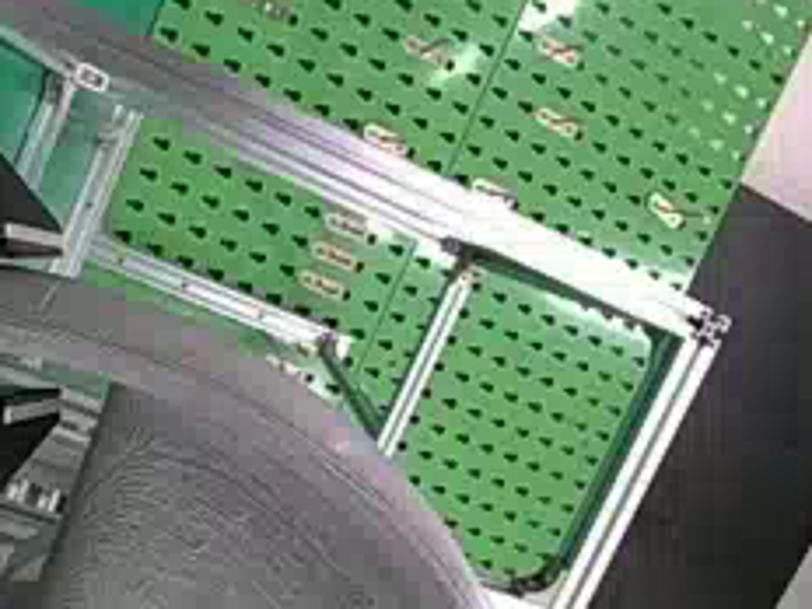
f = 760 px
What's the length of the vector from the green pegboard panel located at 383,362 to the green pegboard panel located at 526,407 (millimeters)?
279 millimeters.
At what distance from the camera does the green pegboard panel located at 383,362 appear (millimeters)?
1270 millimeters.
